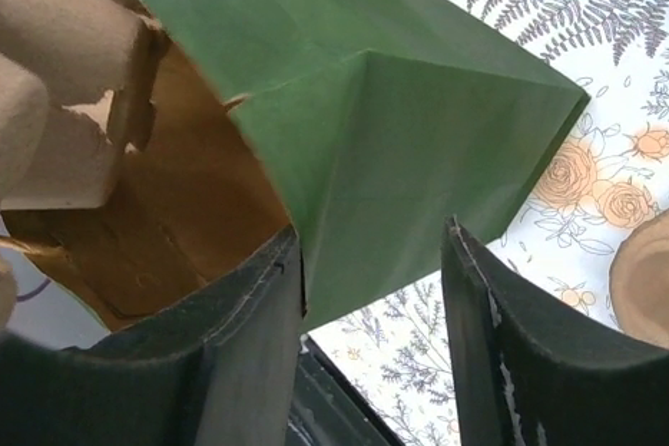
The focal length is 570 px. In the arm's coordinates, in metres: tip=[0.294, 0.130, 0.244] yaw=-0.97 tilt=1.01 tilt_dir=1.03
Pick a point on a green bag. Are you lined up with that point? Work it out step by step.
Green bag: pixel (368, 152)
Going straight down, the gripper lands at: (588, 195)
Gap right in the picture ≈ -0.006 m
Gap up in the picture ≈ 0.022 m
Picture right, in the arm's axes = (cos(yaw), sin(yaw)) = (cos(-0.97), sin(-0.97)) = (0.565, -0.825)
Picture up, in the arm's axes = (-sin(yaw), cos(yaw)) = (0.825, 0.565)
Move = gap right × picture right + gap up × picture up = -0.006 × (0.565, -0.825) + 0.022 × (0.825, 0.565) = (0.015, 0.017) m
Target = tip + move = (0.294, 0.130) + (0.015, 0.017) = (0.309, 0.147) m
Distance to move = √(0.015² + 0.017²) = 0.023 m
Lined up (within 0.02 m)? 0.023 ≥ 0.02, so no
